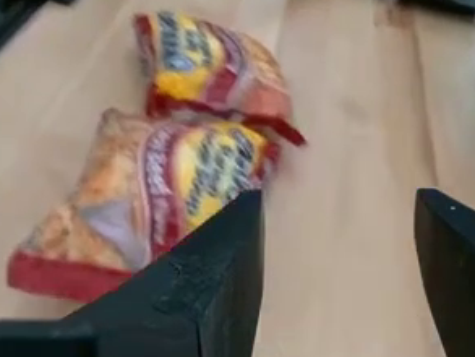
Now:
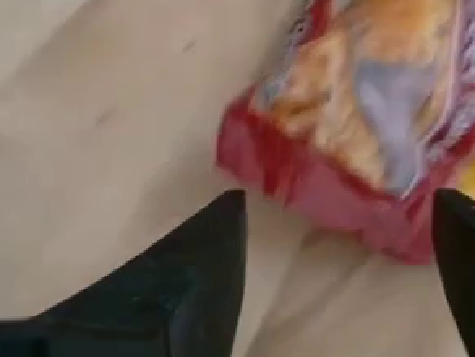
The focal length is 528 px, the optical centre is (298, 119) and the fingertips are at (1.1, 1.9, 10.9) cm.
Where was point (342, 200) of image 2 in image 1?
[101, 283]
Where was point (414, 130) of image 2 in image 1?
[134, 231]
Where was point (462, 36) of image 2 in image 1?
[144, 173]
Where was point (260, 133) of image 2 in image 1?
[32, 264]
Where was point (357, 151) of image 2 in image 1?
[100, 254]
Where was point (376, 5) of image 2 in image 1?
[90, 179]
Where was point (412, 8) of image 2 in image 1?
[107, 173]
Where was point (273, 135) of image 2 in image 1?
[41, 262]
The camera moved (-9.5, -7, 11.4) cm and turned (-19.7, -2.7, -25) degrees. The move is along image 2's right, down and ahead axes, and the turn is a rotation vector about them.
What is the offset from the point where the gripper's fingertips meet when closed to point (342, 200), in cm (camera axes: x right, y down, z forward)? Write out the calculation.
In image 1: (101, 283)
Lens distortion: small
With the camera's turn undone = (101, 283) rotated by (19.7, 2.7, 25) degrees = (121, 12)
Shift in x = 121 - 342 = -221 px
Pixels from centre = 121 - 298 = -177 px
Depth = (focal length × move right - pixels from centre × move ahead) / shift = (528 × (-9.5) - (-177) × 11.4) / (-221) = (-5016 - (-2017.8)) / (-221) = -2998.2 / (-221) = 13.6 cm
Right of the camera = (x - centre x) × depth / focal length = (342 - 298) × 13.6 / 528 = 1.1 cm
Down from the camera = (y - centre y) × depth / focal length = (200 - 119) × 13.6 / 528 = 2.1 cm
Offset = (right, down, depth) - fingertips = (1.1, 2.1, 13.6) - (1.1, 1.9, 10.9) = (0.0, 0.2, 2.7) cm
Would closing now pinch that exact spot? no
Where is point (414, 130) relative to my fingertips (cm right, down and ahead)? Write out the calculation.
In image 1: (134, 231)
Lens distortion: small
With the camera's turn undone = (134, 231) rotated by (19.7, 2.7, 25) degrees = (167, -21)
Shift in x = 167 - 414 = -247 px
Pixels from centre = 167 - 298 = -131 px
Depth = (focal length × move right - pixels from centre × move ahead) / shift = (528 × (-9.5) - (-131) × 11.4) / (-247) = (-5016 - (-1493.4)) / (-247) = -3522.6 / (-247) = 14.3 cm
Right of the camera = (x - centre x) × depth / focal length = (414 - 298) × 14.3 / 528 = 3.1 cm
Down from the camera = (y - centre y) × depth / focal length = (130 - 119) × 14.3 / 528 = 0.3 cm
Offset = (right, down, depth) - fingertips = (3.1, 0.3, 14.3) - (1.1, 1.9, 10.9) = (2.0, -1.6, 3.4) cm
Would closing now pinch that exact spot? no
